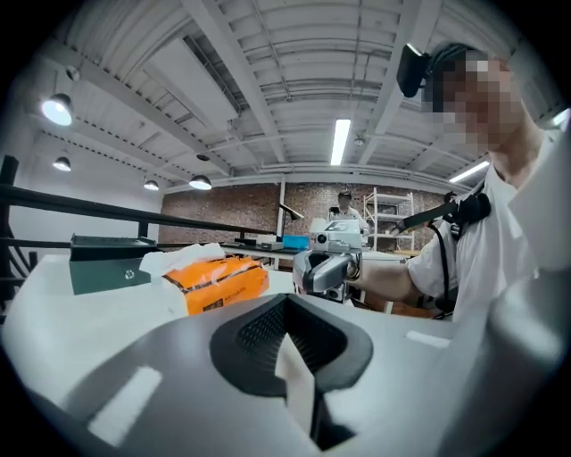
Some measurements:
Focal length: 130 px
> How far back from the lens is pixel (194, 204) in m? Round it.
4.2 meters
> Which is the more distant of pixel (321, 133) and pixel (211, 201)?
Pixel (211, 201)
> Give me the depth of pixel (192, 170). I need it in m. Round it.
4.1 meters
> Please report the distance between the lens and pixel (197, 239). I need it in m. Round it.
4.0 meters
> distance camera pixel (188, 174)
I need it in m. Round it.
4.2 meters
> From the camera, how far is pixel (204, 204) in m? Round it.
4.1 meters
